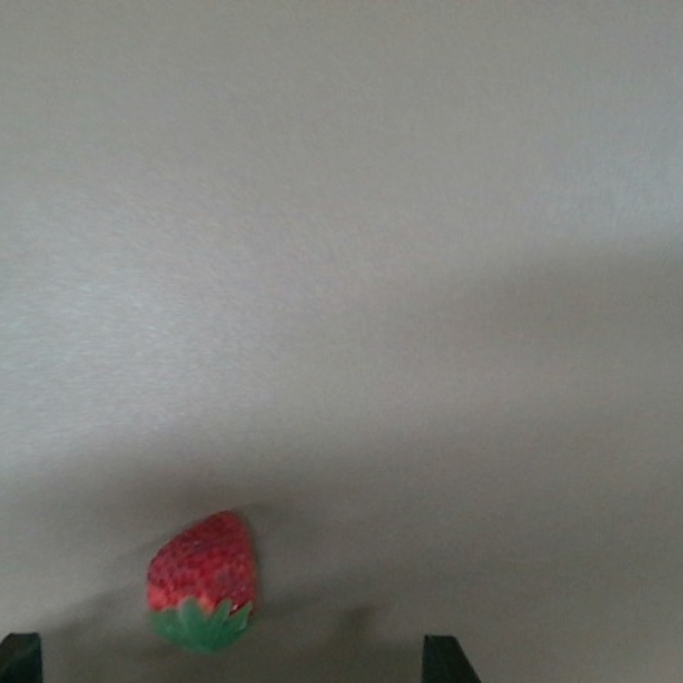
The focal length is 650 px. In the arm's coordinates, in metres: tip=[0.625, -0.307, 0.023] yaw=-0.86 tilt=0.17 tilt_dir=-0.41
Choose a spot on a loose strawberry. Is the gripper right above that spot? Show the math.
Loose strawberry: at (205, 579)
Where the gripper would land: (231, 640)
Gap right in the picture ≈ -0.006 m
Gap up in the picture ≈ 0.017 m
Picture right, in the arm's axes = (cos(yaw), sin(yaw)) = (cos(-0.86), sin(-0.86)) = (0.652, -0.758)
Picture up, in the arm's axes = (-sin(yaw), cos(yaw)) = (0.758, 0.652)
Move = gap right × picture right + gap up × picture up = -0.006 × (0.652, -0.758) + 0.017 × (0.758, 0.652) = (0.009, 0.016) m
Goal = tip + move = (0.625, -0.307) + (0.009, 0.016) = (0.634, -0.291) m
Length of the move = √(0.009² + 0.016²) = 0.018 m
Lined up (within 0.02 m)? 0.018 < 0.02, so yes
